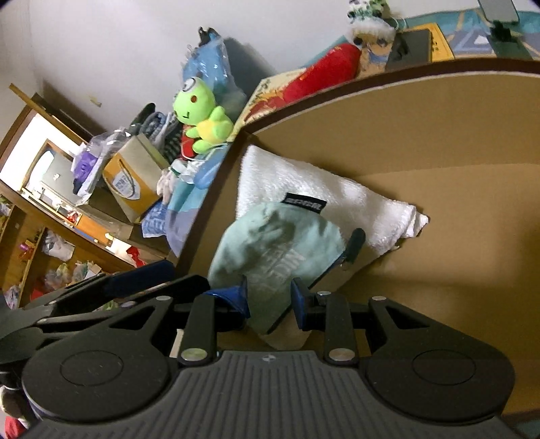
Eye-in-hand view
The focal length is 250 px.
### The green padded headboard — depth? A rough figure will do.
I can't answer that: there isn't a green padded headboard in the photo.

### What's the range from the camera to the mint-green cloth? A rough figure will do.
6 in

